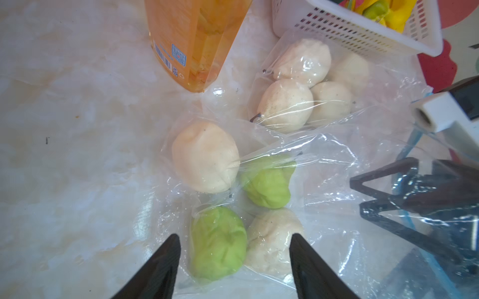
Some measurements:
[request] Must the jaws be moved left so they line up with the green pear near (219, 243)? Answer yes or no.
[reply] yes
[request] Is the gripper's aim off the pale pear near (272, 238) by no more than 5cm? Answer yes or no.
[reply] no
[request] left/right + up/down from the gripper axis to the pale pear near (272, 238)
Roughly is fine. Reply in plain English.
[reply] Move 4cm to the right and 9cm down.
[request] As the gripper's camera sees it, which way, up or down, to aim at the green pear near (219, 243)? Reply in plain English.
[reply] Down, in the image.
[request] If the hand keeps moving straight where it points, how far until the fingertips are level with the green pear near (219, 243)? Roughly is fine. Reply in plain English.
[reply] Close to 5cm.
